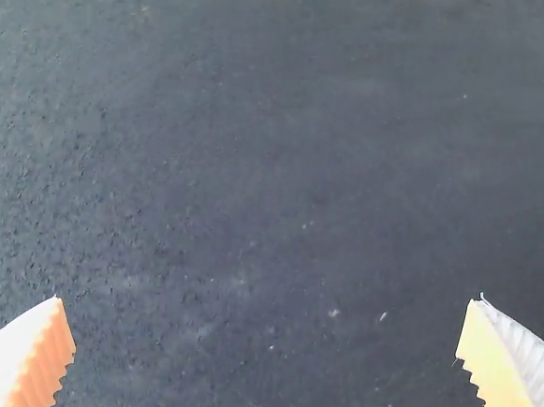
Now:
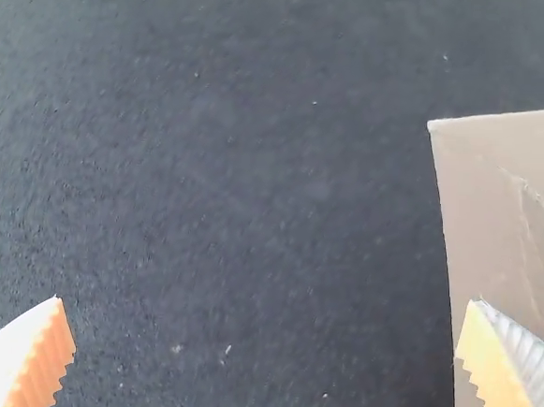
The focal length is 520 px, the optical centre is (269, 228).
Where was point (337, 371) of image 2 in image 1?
hidden
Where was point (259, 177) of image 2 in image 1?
[417, 156]
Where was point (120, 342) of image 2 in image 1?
[275, 302]
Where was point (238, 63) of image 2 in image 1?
[394, 50]
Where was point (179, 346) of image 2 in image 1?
[336, 310]
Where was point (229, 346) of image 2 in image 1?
[385, 313]
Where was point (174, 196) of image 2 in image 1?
[338, 164]
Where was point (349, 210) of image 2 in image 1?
[493, 196]
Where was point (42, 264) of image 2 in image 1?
[194, 217]
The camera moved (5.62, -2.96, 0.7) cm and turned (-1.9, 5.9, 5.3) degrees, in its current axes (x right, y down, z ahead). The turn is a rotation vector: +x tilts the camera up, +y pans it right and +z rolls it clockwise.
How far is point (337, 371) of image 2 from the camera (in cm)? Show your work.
In image 1: hidden, so can't triangulate
Estimated depth ≈ 26.0 cm
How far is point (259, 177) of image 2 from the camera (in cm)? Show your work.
In image 1: (417, 156)
Lens distortion: too large to triangulate
Estimated depth ≈ 28.5 cm
